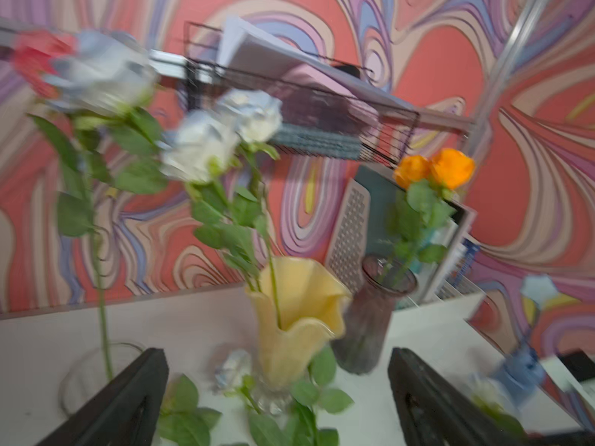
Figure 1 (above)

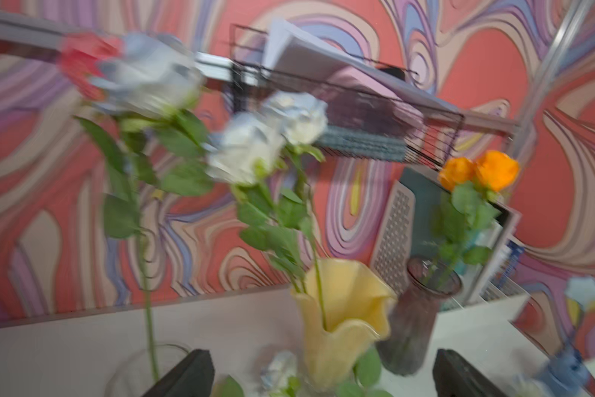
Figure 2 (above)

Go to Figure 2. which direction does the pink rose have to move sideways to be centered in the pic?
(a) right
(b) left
a
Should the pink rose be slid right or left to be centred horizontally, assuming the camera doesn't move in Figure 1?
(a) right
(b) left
a
